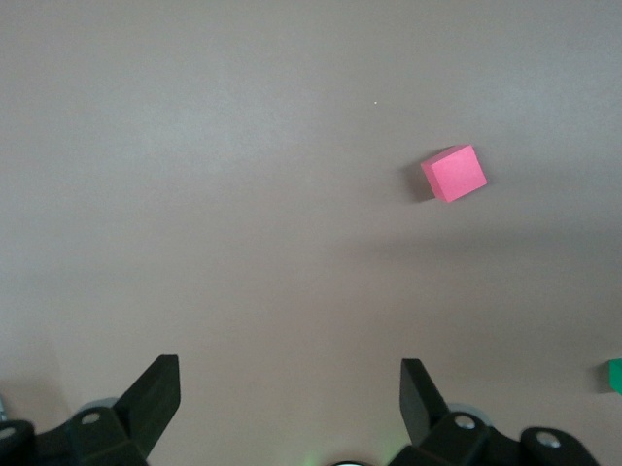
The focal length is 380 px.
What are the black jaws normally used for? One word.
Gripping
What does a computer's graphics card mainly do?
Renders images for display
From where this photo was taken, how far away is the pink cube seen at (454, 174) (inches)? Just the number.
20.2
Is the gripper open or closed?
The gripper is open, with its two jaws spread wide apart.
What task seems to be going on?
Picking up small blocks
